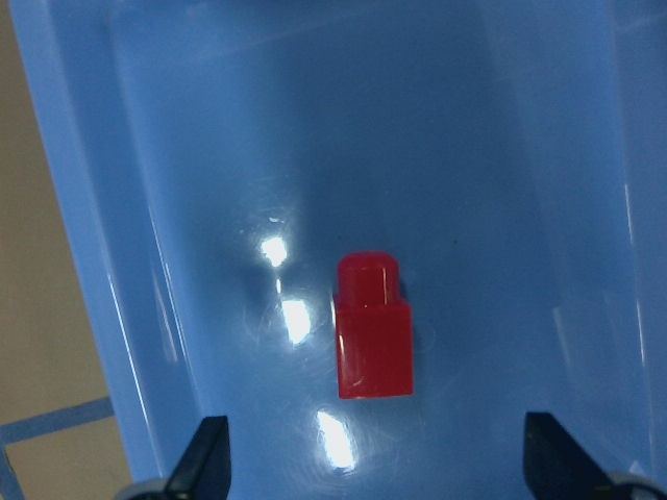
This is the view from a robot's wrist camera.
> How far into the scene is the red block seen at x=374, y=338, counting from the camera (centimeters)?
The depth is 19.5 centimeters.
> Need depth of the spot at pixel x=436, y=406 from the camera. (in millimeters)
233 millimeters from the camera.
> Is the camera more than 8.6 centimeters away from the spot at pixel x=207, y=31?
Yes
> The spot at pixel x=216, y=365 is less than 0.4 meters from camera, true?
Yes
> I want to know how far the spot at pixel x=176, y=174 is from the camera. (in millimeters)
Roughly 212 millimeters from the viewpoint.
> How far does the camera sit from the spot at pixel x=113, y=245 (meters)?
The depth is 0.192 meters.
